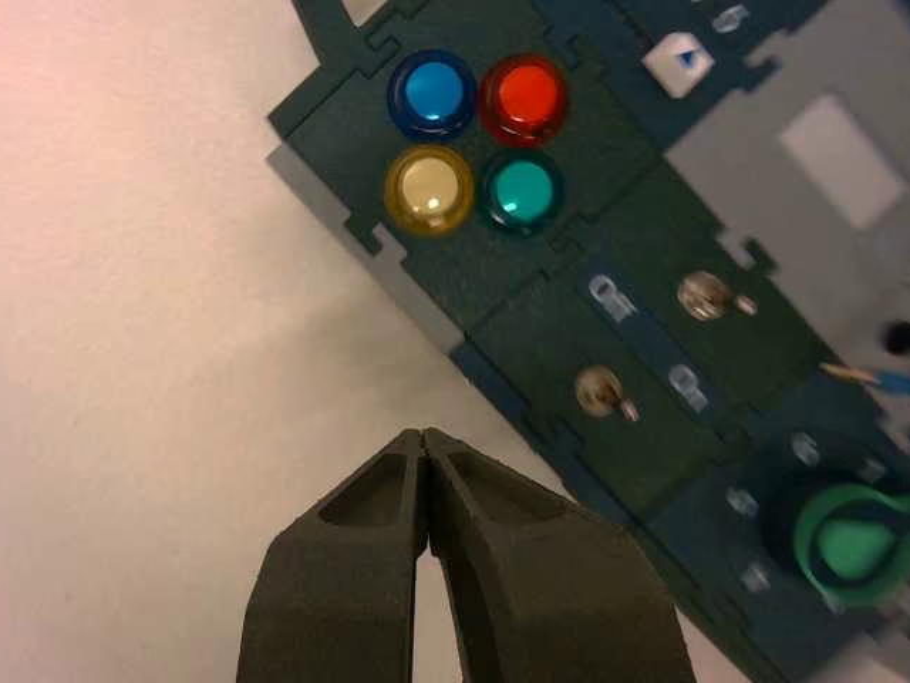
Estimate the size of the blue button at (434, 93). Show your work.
Real span ≈ 2.0 cm
Endpoints: (434, 61), (434, 120)
Span in the image = 120 − 61 = 59 px
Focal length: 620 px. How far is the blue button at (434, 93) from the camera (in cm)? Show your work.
Distance = focal length × real span / span in the image = 620 × 2.0 / 59 = 21.0 cm
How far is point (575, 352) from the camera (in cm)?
23.1
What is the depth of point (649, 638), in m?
0.069
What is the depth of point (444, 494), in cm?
11.2
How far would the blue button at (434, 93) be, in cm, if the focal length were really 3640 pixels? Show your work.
Distance = focal length × real span / span in the image = 3640 × 2.0 / 59 = 123.4 cm
